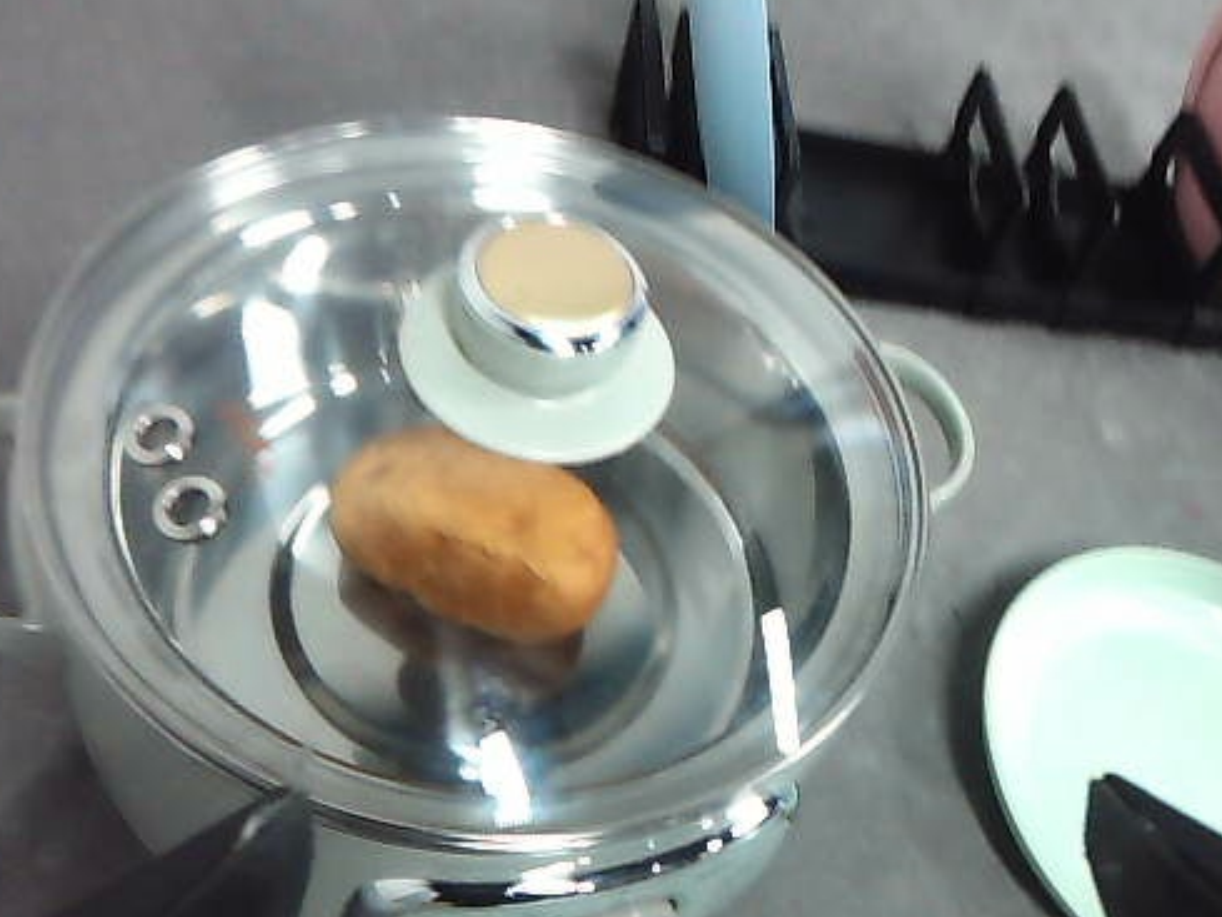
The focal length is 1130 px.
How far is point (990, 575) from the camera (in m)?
0.517
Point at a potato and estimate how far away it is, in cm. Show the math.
Location: (496, 540)
Opposite edges: (333, 486), (610, 580)
Apparent size = √((610 - 333)² + (580 - 486)²) = 293 px
Real size ≈ 9.2 cm
Depth = focal length × real size / apparent size = 1130 × 9.2 / 293 = 35.5 cm
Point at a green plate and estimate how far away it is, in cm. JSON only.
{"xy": [1150, 665], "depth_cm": 50.4}
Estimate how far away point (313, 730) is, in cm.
35.2
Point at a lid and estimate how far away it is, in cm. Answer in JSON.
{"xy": [236, 341], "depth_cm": 33.9}
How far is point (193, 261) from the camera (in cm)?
32.4
